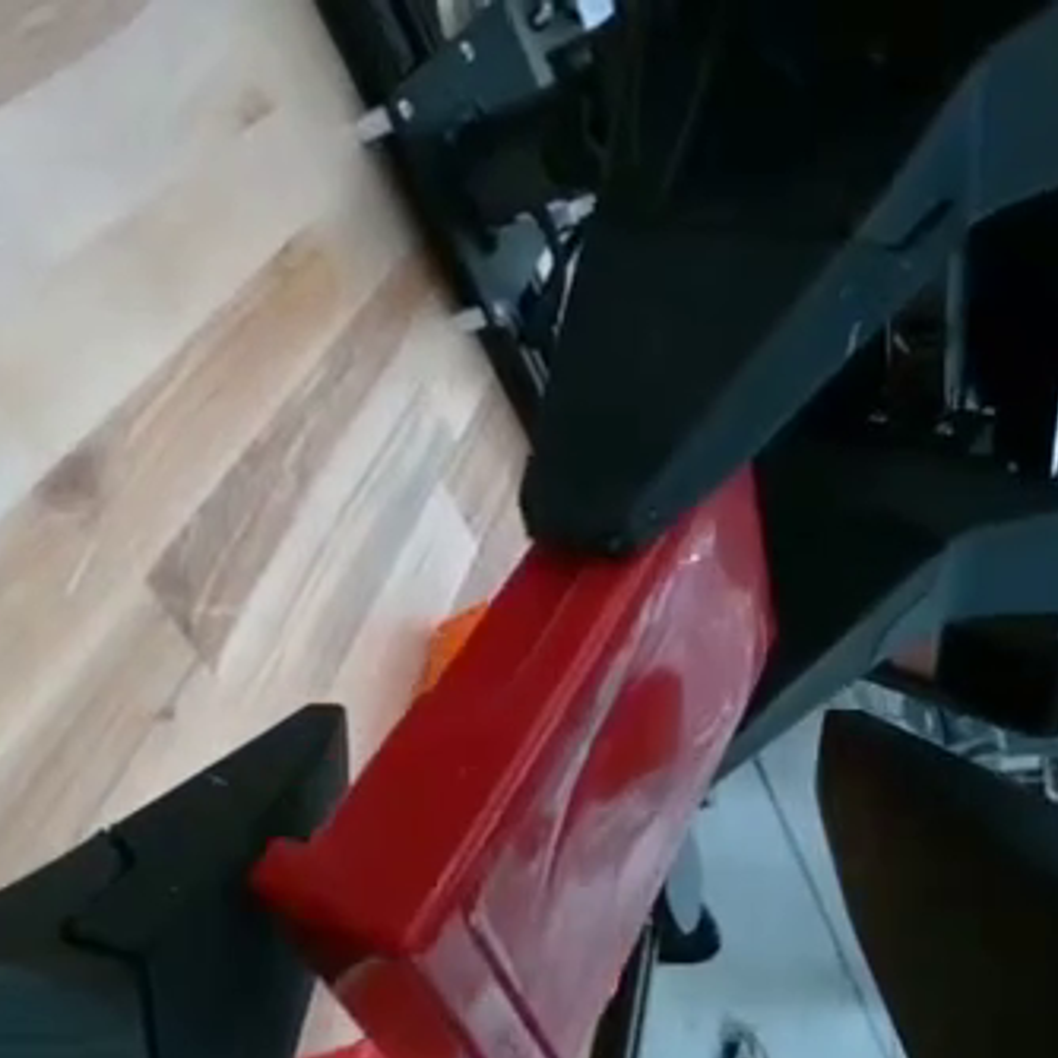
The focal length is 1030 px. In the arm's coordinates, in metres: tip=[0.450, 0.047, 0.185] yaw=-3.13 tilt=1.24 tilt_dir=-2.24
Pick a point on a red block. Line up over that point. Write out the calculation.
Red block: pixel (464, 898)
Where the gripper would land: (588, 746)
Error right in the image ≈ -0.033 m
Error up in the image ≈ -0.021 m
Image right, in the arm's axes = (cos(yaw), sin(yaw)) = (cos(-3.13), sin(-3.13)) = (-1.000, -0.012)
Image up, in the arm's axes = (-sin(yaw), cos(yaw)) = (0.012, -1.000)
Move = error right * image right + error up * image up = -0.033 * (-1.000, -0.012) + (-0.021) * (0.012, -1.000) = (0.033, 0.021) m
Target = tip + move = (0.450, 0.047) + (0.033, 0.021) = (0.483, 0.068) m
Distance to move = sqrt(0.033^2 + 0.021^2) = 0.039 m
Lined up before moving (within 0.02 m)? 0.039 >= 0.02, so no
